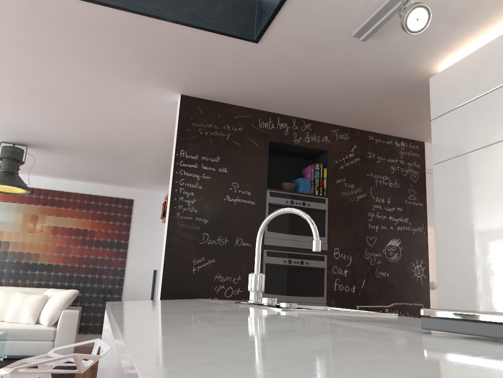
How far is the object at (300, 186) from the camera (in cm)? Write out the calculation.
Endpoints: (292, 181), (310, 181)
Physical size: about 16.5 cm
Size in pixels = 310 - 292 = 18 px
Focal length: about 440 px
Depth = focal length * physical size / size in pixels = 440 * 16.5 / 18 = 403.3 cm
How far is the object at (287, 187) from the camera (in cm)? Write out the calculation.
Endpoints: (280, 185), (295, 185)
Physical size: about 13.1 cm
Size in pixels = 295 - 280 = 15 px
Depth = focal length * physical size / size in pixels = 440 * 13.1 / 15 = 384.3 cm
